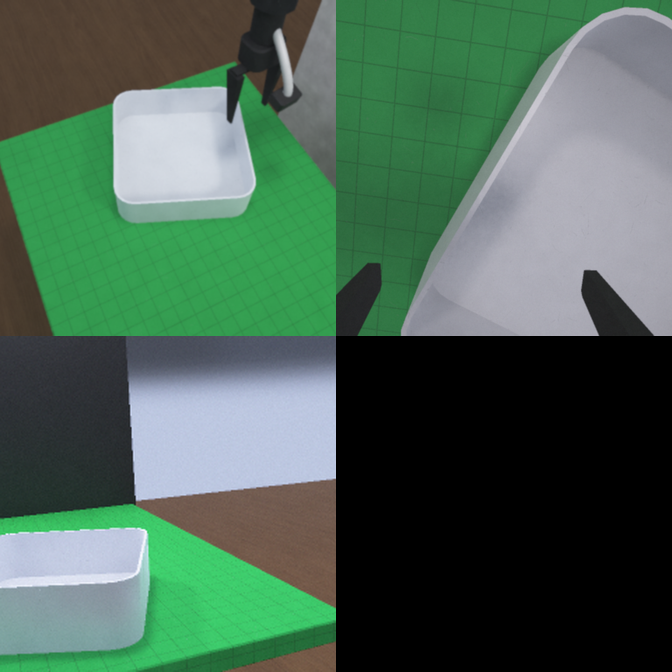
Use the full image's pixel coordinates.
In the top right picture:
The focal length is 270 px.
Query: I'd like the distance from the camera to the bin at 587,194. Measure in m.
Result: ~0.253 m
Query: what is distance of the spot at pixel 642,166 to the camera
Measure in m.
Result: ~0.250 m
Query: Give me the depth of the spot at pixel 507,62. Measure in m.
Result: ~0.228 m
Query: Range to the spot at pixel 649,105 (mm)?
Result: ~239 mm
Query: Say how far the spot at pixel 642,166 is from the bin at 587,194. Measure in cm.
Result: ~5.3 cm
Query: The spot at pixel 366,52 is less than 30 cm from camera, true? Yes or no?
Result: yes
